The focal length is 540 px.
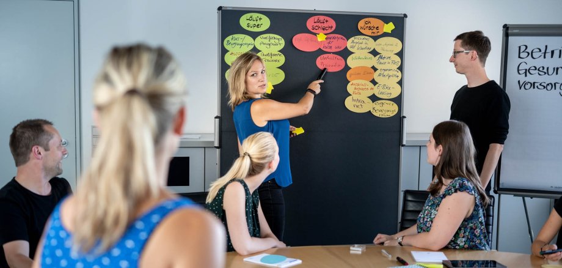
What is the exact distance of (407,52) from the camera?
469cm

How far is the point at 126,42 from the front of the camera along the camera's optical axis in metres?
4.15

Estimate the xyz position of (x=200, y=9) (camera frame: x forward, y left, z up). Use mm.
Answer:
(4312, 645, 998)

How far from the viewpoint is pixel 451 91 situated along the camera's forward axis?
4.80 m

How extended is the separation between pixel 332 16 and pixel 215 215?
6.41 feet

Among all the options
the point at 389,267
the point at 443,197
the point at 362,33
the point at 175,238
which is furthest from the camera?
the point at 362,33

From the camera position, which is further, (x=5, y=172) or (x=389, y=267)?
(x=5, y=172)

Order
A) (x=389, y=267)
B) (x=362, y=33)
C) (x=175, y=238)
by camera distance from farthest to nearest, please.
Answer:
(x=362, y=33)
(x=389, y=267)
(x=175, y=238)

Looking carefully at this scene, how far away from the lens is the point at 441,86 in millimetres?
4773

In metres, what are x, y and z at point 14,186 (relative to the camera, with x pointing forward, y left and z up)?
(2.20, 1.09, -0.21)

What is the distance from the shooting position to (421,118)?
4730 millimetres

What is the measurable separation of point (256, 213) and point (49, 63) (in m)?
2.49

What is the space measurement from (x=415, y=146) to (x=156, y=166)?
3.58m

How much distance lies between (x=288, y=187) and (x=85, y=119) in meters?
1.69

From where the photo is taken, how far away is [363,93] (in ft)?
12.6

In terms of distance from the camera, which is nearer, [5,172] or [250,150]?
[250,150]

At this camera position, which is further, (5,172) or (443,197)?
(5,172)

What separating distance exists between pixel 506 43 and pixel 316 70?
1295mm

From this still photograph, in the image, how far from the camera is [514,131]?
3682mm

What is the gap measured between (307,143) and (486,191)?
122 centimetres

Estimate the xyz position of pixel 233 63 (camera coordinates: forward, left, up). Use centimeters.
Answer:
(312, 27, 41)

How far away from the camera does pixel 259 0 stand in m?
4.42

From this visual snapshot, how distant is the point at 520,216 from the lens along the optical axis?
14.5 feet
